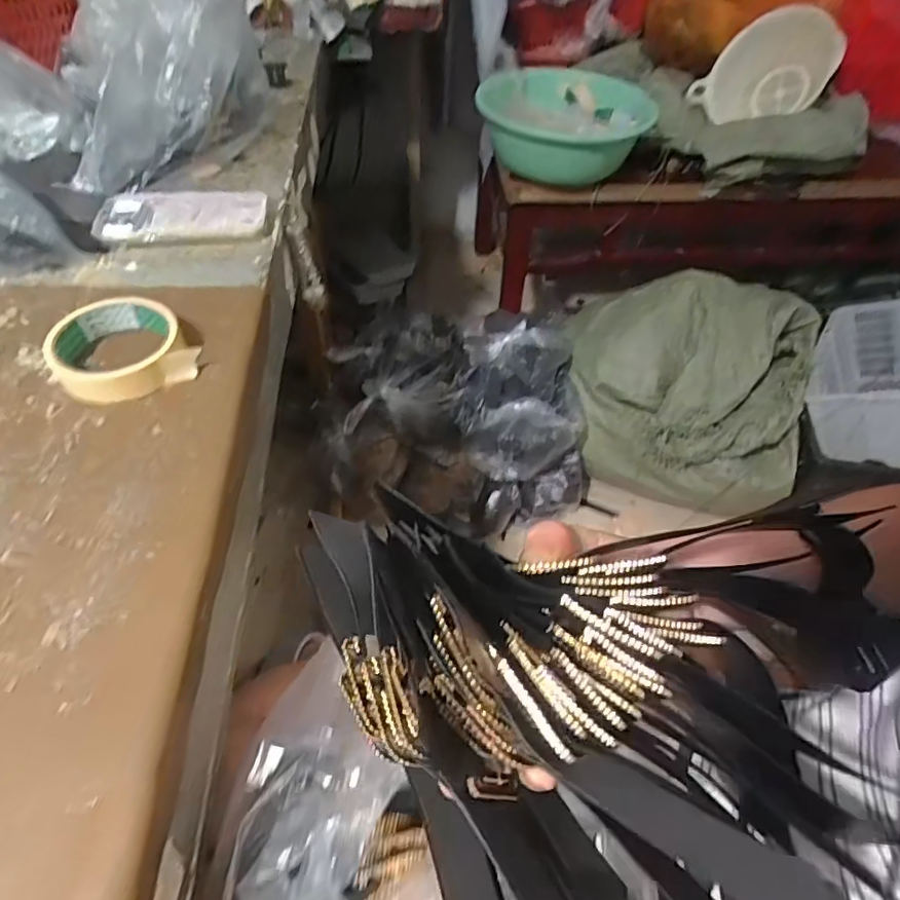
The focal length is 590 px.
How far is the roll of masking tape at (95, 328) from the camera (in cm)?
44.6
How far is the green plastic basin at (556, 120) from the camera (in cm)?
109.9
